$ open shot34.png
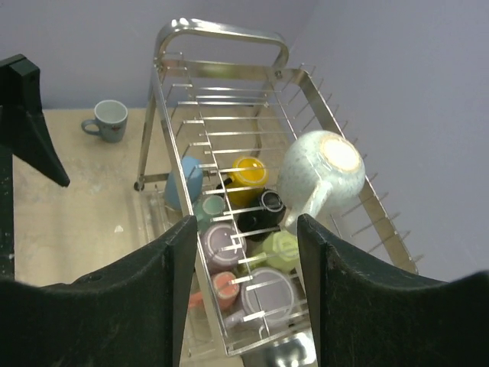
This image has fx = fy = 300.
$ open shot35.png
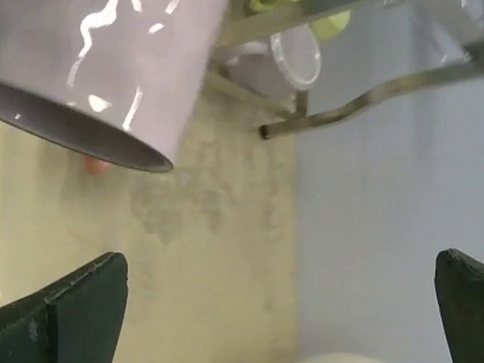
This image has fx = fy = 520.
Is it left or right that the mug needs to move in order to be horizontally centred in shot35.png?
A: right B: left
A
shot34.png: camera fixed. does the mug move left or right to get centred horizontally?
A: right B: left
B
